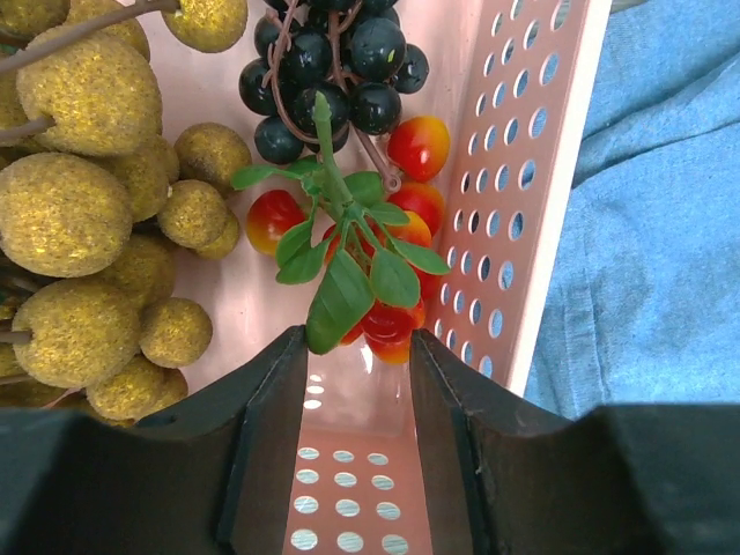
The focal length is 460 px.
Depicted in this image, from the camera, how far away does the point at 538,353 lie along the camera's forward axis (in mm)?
205

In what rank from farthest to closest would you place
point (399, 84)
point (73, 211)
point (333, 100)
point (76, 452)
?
point (399, 84) → point (333, 100) → point (73, 211) → point (76, 452)

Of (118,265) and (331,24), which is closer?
(118,265)

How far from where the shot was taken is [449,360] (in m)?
0.111

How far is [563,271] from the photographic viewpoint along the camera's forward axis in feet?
0.622

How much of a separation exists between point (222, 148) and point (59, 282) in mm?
67

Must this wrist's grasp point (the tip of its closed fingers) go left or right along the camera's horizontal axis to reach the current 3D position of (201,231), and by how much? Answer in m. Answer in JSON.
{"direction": "left", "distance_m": 0.049}

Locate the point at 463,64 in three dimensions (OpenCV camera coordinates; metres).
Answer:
(0.041, -0.089, 0.185)

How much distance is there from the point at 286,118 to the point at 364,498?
0.448 ft

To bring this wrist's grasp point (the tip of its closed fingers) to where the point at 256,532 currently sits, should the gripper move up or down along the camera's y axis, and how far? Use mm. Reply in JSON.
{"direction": "down", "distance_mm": 28}

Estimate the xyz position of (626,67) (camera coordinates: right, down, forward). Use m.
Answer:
(0.109, -0.090, 0.187)

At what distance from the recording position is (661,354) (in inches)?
7.31

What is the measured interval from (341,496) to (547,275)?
107 millimetres

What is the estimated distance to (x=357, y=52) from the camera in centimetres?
14.7

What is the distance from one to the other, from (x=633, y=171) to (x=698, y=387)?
9.5 centimetres

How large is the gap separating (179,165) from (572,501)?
14.4 centimetres

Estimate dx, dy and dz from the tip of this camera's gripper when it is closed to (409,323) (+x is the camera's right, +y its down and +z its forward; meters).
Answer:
(0.019, -0.003, 0.018)

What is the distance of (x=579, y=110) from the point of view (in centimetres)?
11.7

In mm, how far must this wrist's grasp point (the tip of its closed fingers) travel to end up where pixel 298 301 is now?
54

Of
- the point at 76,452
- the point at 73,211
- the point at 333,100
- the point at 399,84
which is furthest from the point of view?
the point at 399,84

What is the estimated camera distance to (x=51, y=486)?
3.5cm

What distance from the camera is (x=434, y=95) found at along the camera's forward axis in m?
0.186

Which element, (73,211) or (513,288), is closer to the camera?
(73,211)

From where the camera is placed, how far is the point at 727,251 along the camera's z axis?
191 millimetres

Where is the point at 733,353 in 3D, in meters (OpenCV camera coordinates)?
(0.154, 0.029, 0.187)

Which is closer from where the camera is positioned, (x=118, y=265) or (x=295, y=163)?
(x=118, y=265)

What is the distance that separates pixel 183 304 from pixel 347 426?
4.11 inches
